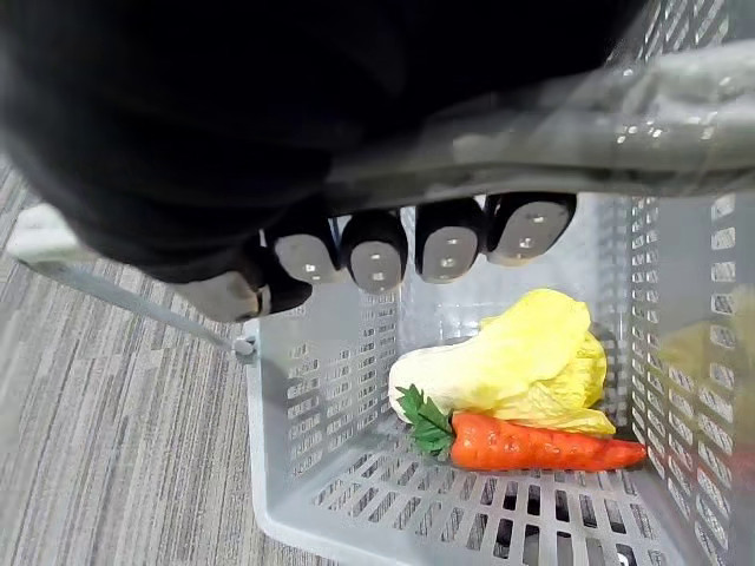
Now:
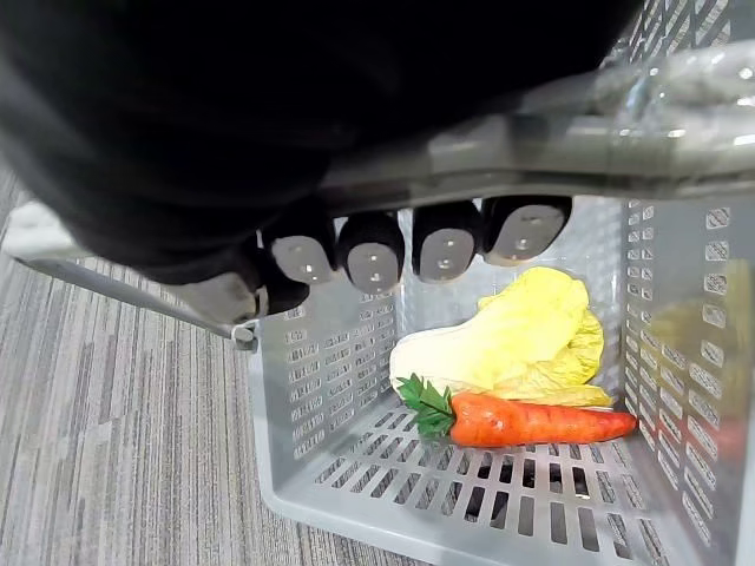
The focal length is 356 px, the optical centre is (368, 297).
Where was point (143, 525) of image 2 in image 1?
[172, 476]
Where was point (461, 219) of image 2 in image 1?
on the gripper
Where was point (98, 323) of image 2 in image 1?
hidden
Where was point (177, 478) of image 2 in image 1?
[211, 438]
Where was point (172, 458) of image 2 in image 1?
[209, 417]
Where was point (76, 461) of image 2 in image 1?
[118, 397]
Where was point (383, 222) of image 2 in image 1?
on the gripper
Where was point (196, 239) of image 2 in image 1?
on the gripper
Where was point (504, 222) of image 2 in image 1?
on the gripper
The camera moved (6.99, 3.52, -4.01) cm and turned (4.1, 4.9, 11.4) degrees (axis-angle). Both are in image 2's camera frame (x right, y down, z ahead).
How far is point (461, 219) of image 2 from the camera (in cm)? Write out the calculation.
In image 1: it moves with the camera, so can't triangulate
Estimated depth ~ 7.5 cm
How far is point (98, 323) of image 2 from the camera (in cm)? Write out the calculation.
In image 1: hidden, so can't triangulate
Estimated depth ~ 96.0 cm
